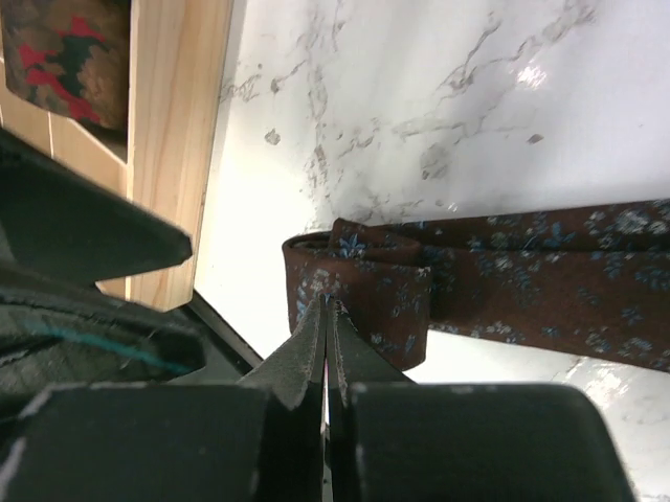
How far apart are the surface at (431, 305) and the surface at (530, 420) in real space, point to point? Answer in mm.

Measured in 3D, the distance from the surface at (431, 305) to the surface at (530, 420) is 136 mm.

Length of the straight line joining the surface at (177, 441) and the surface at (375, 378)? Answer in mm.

Between the surface at (177, 441) and the surface at (375, 378), the distance is 54 mm.

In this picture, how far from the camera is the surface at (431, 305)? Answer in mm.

From the viewpoint of this photo, the surface at (431, 305) is 165 mm away.

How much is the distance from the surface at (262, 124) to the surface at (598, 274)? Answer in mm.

The vector from the surface at (262, 124) to the surface at (598, 274) has a length of 169 mm.

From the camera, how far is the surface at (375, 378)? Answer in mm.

The range from the camera to the surface at (375, 378) is 80 mm.

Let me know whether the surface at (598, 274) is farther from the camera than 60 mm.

yes

